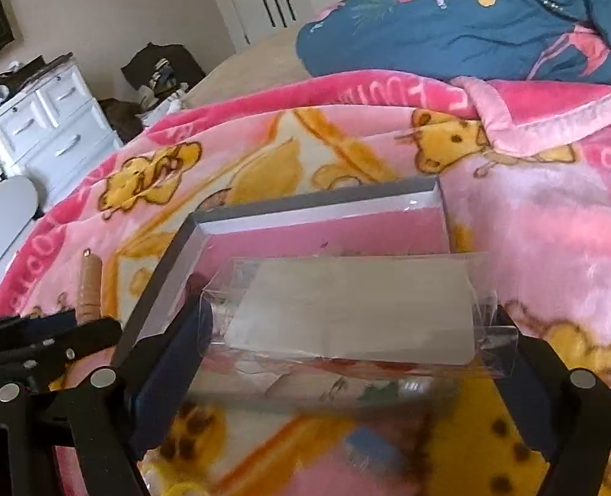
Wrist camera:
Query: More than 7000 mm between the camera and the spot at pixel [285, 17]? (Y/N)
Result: N.
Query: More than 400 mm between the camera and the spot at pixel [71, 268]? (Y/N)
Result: Y.
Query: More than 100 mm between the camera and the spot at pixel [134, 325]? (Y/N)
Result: Y.
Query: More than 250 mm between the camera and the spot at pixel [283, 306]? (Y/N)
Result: N.
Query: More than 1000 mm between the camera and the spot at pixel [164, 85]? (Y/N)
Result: Y.
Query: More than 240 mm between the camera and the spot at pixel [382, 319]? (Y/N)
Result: N.
